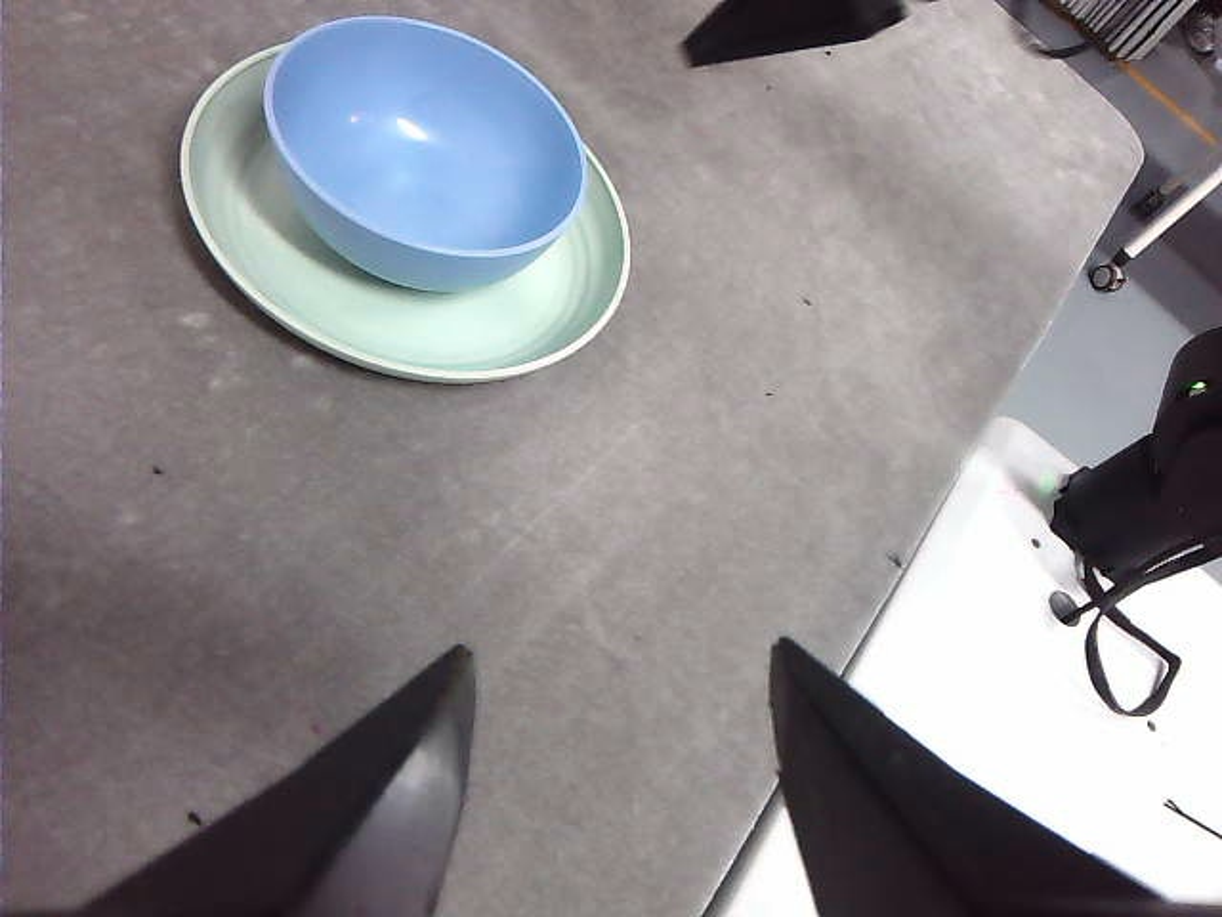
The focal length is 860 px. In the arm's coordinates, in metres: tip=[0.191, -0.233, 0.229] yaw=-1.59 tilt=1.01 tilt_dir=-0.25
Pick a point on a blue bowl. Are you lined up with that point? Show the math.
Blue bowl: pixel (434, 161)
Where the gripper would land, going straight down: (420, 897)
Gap right in the picture ≈ -0.039 m
Gap up in the picture ≈ 0.322 m
Picture right, in the arm's axes = (cos(yaw), sin(yaw)) = (cos(-1.59), sin(-1.59)) = (-0.019, -1.000)
Picture up, in the arm's axes = (-sin(yaw), cos(yaw)) = (1.000, -0.019)
Move = gap right · picture right + gap up · picture up = -0.039 · (-0.019, -1.000) + 0.322 · (1.000, -0.019) = (0.323, 0.033) m
Target = tip + move = (0.191, -0.233) + (0.323, 0.033) = (0.514, -0.200) m
Distance to move = √(0.323² + 0.033²) = 0.325 m
Lined up (within 0.02 m)? 0.325 ≥ 0.02, so no
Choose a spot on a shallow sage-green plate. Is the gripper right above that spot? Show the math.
Shallow sage-green plate: pixel (506, 329)
Where the gripper would land, going straight down: (420, 897)
Gap right in the picture ≈ 0.006 m
Gap up in the picture ≈ 0.236 m
Picture right, in the arm's axes = (cos(yaw), sin(yaw)) = (cos(-1.59), sin(-1.59)) = (-0.019, -1.000)
Picture up, in the arm's axes = (-sin(yaw), cos(yaw)) = (1.000, -0.019)
Move = gap right · picture right + gap up · picture up = 0.006 · (-0.019, -1.000) + 0.236 · (1.000, -0.019) = (0.236, -0.010) m
Target = tip + move = (0.191, -0.233) + (0.236, -0.010) = (0.427, -0.243) m
Distance to move = √(0.236² + (-0.010)²) = 0.236 m
Lined up (within 0.02 m)? 0.236 ≥ 0.02, so no
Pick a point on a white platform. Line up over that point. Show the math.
White platform: pixel (965, 660)
Where the gripper would land, going straight down: (420, 897)
Gap right in the picture ≈ 0.247 m
Gap up in the picture ≈ 0.115 m
Picture right, in the arm's axes = (cos(yaw), sin(yaw)) = (cos(-1.59), sin(-1.59)) = (-0.019, -1.000)
Picture up, in the arm's axes = (-sin(yaw), cos(yaw)) = (1.000, -0.019)
Move = gap right · picture right + gap up · picture up = 0.247 · (-0.019, -1.000) + 0.115 · (1.000, -0.019) = (0.110, -0.249) m
Target = tip + move = (0.191, -0.233) + (0.110, -0.249) = (0.301, -0.482) m
Distance to move = √(0.110² + (-0.249)²) = 0.272 m
Lined up already (within 0.02 m)? 0.272 ≥ 0.02, so no
